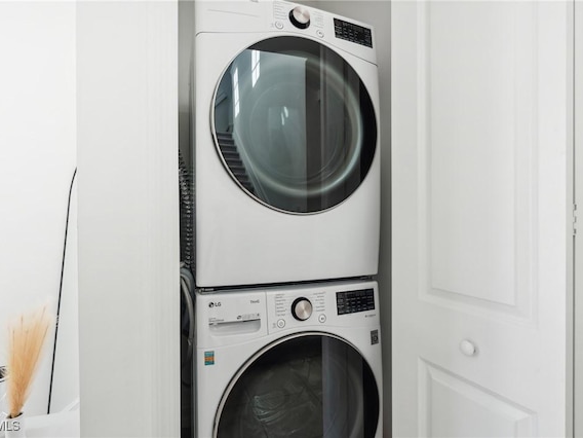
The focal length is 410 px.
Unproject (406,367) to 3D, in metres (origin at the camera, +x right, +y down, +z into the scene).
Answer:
(0.31, 0.40, 1.11)

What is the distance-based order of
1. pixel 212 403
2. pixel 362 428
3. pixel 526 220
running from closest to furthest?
1. pixel 526 220
2. pixel 212 403
3. pixel 362 428

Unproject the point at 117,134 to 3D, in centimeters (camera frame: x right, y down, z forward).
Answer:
(-37, -18, 85)

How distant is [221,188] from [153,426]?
57 centimetres

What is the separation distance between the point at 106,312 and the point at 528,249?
86cm

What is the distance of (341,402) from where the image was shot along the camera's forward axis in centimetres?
119

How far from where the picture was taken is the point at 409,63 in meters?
1.09

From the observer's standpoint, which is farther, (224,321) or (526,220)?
(224,321)

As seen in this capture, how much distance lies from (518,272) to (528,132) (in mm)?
276

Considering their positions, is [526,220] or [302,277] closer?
[526,220]

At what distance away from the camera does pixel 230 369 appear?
40.9 inches

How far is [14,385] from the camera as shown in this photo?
0.87 metres

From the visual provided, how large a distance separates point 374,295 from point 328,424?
0.39 m

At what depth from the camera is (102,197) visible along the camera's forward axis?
84 centimetres

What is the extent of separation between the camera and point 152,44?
34.6 inches

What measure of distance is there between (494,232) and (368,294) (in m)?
0.46

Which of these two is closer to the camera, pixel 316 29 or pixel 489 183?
pixel 489 183

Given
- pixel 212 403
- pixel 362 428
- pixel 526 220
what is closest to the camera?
pixel 526 220

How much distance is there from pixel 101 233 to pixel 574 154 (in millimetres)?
919

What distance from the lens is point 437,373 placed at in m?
1.02

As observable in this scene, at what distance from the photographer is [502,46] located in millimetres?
852

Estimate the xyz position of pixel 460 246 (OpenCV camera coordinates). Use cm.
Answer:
(39, 6, 95)

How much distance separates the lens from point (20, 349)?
88cm
